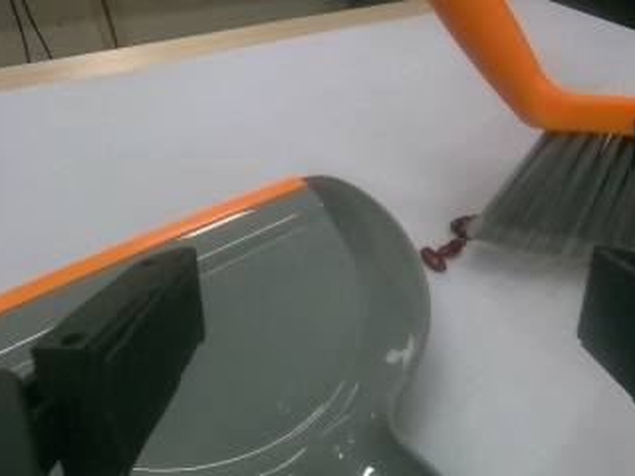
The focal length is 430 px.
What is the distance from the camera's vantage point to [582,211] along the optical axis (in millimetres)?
195

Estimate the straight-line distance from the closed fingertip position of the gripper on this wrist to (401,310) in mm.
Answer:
92

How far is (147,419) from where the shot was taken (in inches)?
2.94

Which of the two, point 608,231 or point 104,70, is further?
point 104,70

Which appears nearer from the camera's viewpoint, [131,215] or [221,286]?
[221,286]

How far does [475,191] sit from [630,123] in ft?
0.318

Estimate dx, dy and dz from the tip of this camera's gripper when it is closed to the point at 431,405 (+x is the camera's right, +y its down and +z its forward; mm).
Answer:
(27, 59, 54)

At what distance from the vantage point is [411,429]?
6.30 inches

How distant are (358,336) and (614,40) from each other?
1.735 feet

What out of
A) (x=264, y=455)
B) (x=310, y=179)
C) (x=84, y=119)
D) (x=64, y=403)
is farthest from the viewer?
(x=84, y=119)

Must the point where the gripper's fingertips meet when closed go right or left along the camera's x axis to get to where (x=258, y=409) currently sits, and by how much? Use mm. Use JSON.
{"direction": "left", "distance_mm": 39}

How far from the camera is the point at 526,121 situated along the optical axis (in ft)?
0.627

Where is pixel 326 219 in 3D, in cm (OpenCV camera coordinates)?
(0.5, -1.0, 23.5)

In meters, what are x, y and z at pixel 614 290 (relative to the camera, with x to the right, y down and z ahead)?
(0.053, 0.009, 0.072)

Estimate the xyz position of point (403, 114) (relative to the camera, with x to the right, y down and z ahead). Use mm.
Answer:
(68, -97, 333)

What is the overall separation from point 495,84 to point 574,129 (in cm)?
4.2

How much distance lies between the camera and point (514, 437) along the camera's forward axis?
15.8 centimetres

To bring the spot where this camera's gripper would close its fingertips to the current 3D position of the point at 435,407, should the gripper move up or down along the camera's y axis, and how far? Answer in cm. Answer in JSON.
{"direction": "down", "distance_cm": 5.9}

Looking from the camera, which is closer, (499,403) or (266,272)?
(499,403)

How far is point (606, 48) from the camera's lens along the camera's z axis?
1.519ft

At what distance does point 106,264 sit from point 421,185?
181 millimetres

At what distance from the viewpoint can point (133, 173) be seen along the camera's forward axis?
0.267 m

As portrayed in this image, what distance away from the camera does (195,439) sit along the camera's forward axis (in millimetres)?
154

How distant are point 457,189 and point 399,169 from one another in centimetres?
3.9

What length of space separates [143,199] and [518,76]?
20.4 centimetres

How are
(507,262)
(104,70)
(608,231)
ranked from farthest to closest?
(104,70)
(507,262)
(608,231)

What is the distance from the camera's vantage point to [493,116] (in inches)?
13.30
